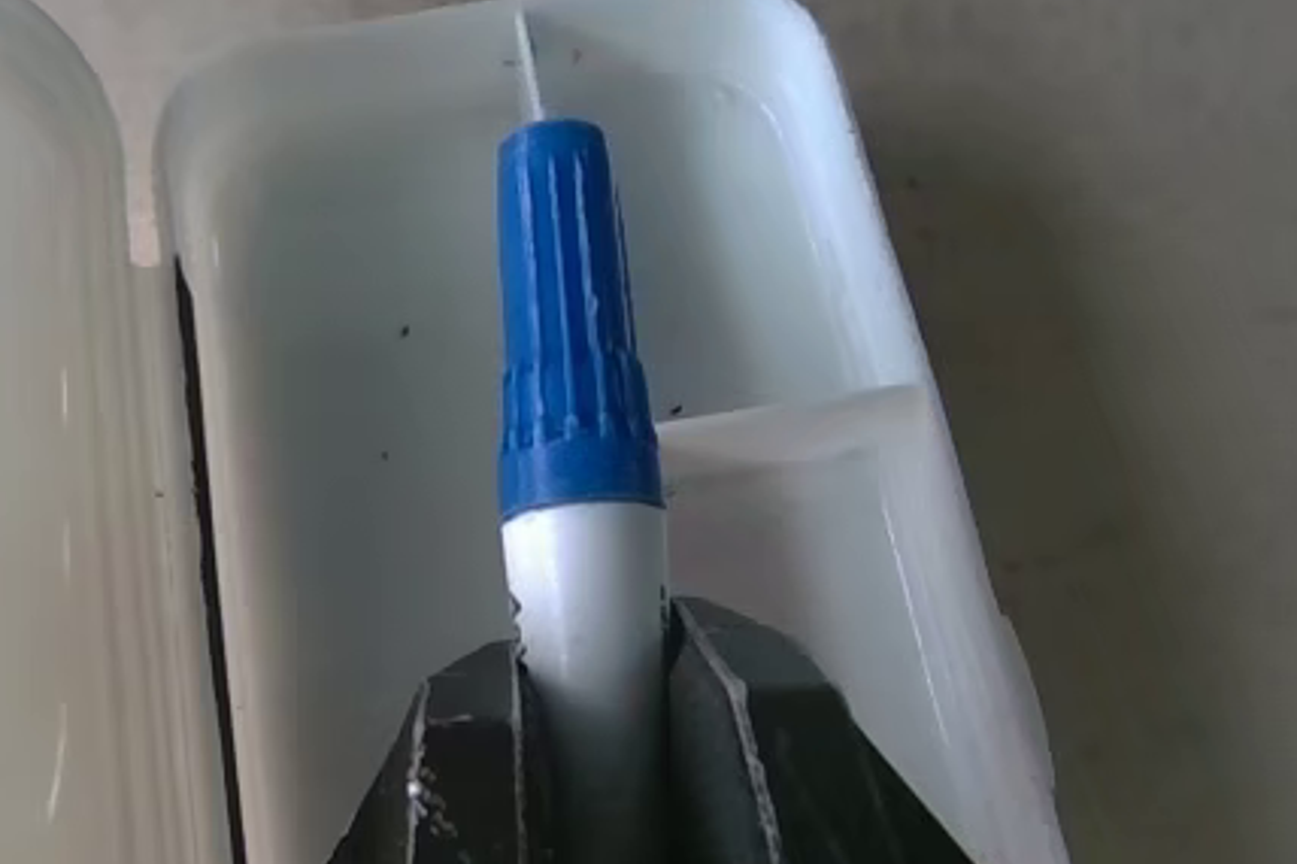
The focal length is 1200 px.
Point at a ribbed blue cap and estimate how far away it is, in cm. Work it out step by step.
Position in the image: (580, 334)
Edge pixels: (501, 322), (630, 311)
Apparent span = sqrt((630 - 501)^2 + (322 - 311)^2) = 129 px
Physical span ≈ 1.1 cm
Depth = focal length * physical span / apparent span = 1200 * 1.1 / 129 = 10.2 cm
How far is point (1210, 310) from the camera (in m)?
0.151
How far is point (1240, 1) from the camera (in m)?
0.166
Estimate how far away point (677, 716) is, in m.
0.088
